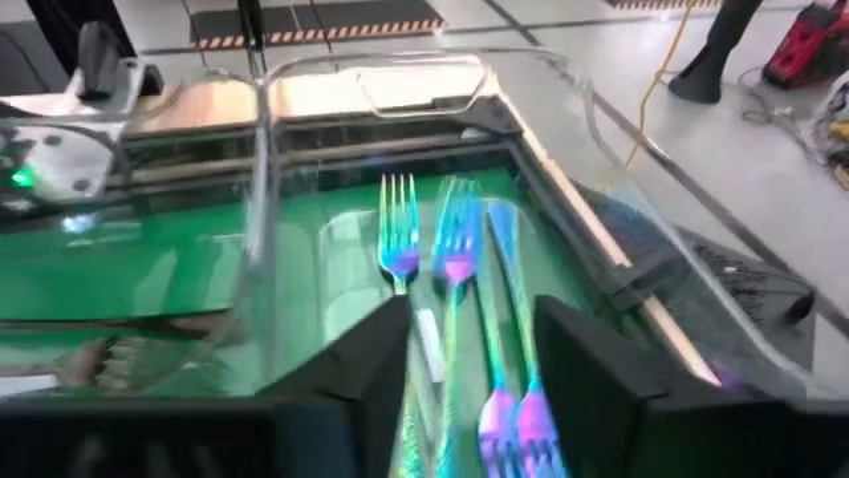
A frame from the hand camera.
Determine if the blue-iridescent fork located at (535, 424) sits right or left of the iridescent fork located at (399, 217) in the picture.
Answer: right
Which way, up or down in the image, would the blue-iridescent fork located at (535, 424) have to slide to end up at the iridescent fork located at (399, 217)?
Answer: up
In the direction the gripper is pointing, would moving 1 in take the fingertips beyond the blue-iridescent fork located at (535, 424)? (yes/no)
Answer: no
